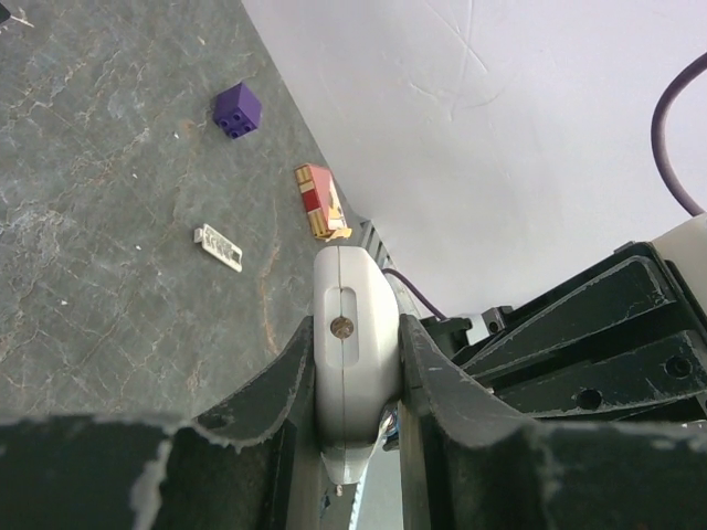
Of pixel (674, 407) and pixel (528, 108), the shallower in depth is pixel (674, 407).
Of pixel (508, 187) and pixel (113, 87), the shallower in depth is pixel (113, 87).
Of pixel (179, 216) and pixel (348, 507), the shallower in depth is pixel (179, 216).
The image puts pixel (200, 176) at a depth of 16.9 inches.
